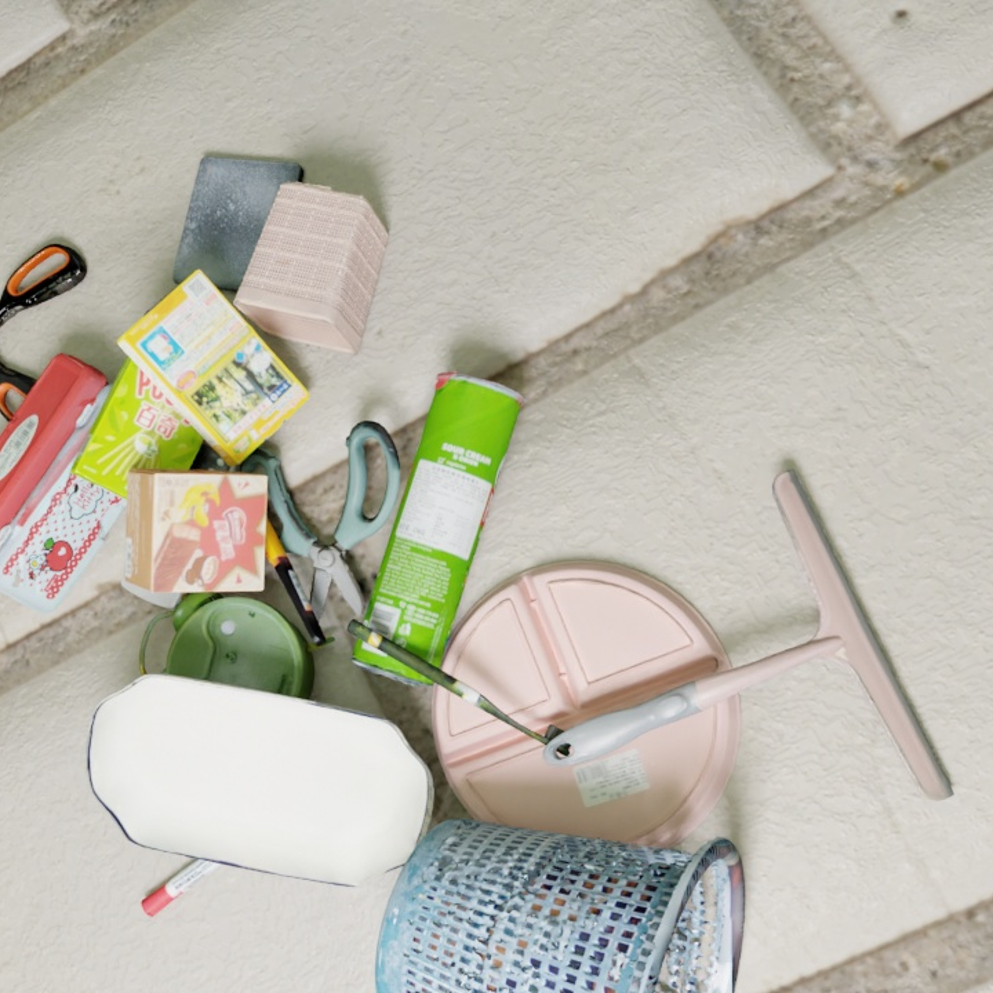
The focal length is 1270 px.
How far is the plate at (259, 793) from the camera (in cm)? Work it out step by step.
Opposite edges: (88, 747), (430, 815)
True size across the line of sight ≈ 26.5 cm
Apparent size = √((430 - 88)² + (815 - 747)²) = 349 px
Depth = focal length × true size / apparent size = 1270 × 26.5 / 349 = 96.4 cm
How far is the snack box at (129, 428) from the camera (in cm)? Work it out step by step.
Opposite edges: (145, 373), (90, 482)
True size across the line of sight ≈ 10.1 cm
Apparent size = √((145 - 90)² + (482 - 373)²) = 122 px
Depth = focal length × true size / apparent size = 1270 × 10.1 / 122 = 105.1 cm
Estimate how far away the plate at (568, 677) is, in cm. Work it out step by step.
Opposite edges: (431, 706), (738, 706)
True size across the line of sight ≈ 22.8 cm
Apparent size = 738 - 431 = 307 px
Depth = focal length × true size / apparent size = 1270 × 22.8 / 307 = 94.3 cm
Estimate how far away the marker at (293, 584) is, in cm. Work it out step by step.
Opposite edges: (265, 524), (322, 646)
True size across the line of sight ≈ 10.7 cm
Apparent size = √((322 - 265)² + (646 - 524)²) = 135 px
Depth = focal length × true size / apparent size = 1270 × 10.7 / 135 = 100.7 cm
